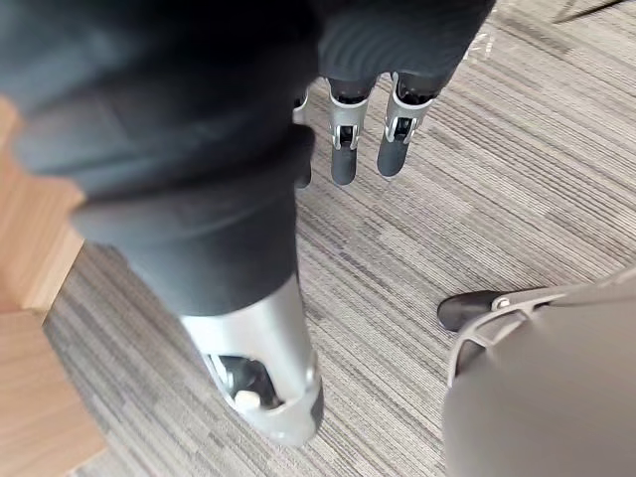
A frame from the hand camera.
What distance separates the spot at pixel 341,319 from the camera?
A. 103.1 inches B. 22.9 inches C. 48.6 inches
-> B
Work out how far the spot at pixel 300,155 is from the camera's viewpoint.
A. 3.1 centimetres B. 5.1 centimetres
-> B
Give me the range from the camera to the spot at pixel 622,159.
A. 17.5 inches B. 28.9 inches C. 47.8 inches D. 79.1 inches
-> A
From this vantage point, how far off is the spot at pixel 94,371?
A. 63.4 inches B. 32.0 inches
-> B
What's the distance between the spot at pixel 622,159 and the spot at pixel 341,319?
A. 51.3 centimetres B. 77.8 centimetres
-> A
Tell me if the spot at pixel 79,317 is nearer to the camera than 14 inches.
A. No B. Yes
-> A
